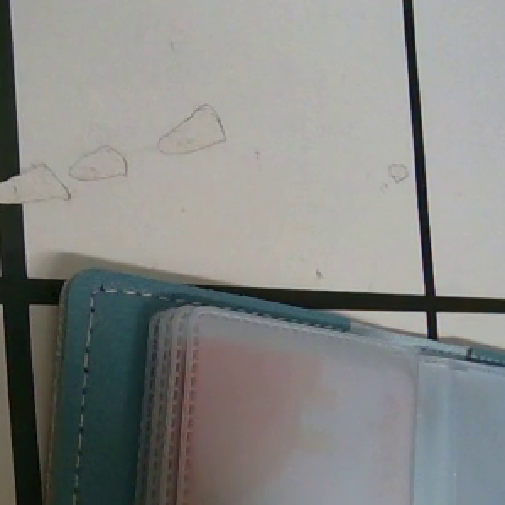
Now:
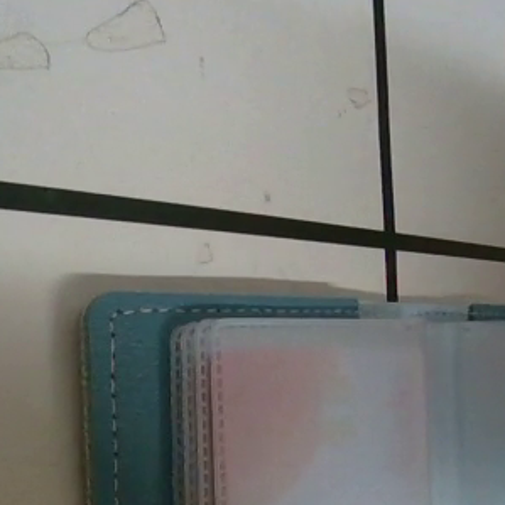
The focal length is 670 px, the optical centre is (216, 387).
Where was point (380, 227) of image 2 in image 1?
[422, 292]
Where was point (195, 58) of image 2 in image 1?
[251, 152]
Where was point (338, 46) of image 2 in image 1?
[378, 127]
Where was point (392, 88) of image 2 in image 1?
[429, 160]
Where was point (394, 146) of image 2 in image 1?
[432, 214]
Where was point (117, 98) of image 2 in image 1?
[185, 196]
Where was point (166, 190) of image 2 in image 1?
[229, 275]
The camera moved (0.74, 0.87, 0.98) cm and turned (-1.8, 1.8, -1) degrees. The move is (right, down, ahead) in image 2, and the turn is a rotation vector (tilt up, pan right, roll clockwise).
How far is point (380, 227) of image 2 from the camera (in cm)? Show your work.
In image 1: (422, 292)
Lens distortion: small
Without the rotation = (422, 292) rotated by (1.8, -1.8, 1) degrees = (402, 275)
Disparity in y = 275 - 227 = 48 px
Pixels from centre = 275 - 387 = -112 px
Depth = (focal length * move down - pixels from centre * move ahead) / disparity = (670 * 0.87 - (-112) * 0.98) / 48 = (582.9 - (-109.76)) / 48 = 692.66 / 48 = 14.4 cm
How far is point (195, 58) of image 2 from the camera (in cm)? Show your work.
In image 1: (251, 152)
Lens distortion: small
Without the rotation = (251, 152) rotated by (1.8, -1.8, 1) degrees = (235, 129)
Disparity in y = 129 - 58 = 71 px
Pixels from centre = 129 - 387 = -258 px
Depth = (focal length * move down - pixels from centre * move ahead) / disparity = (670 * 0.87 - (-258) * 0.98) / 71 = (582.9 - (-252.84)) / 71 = 835.74 / 71 = 11.8 cm
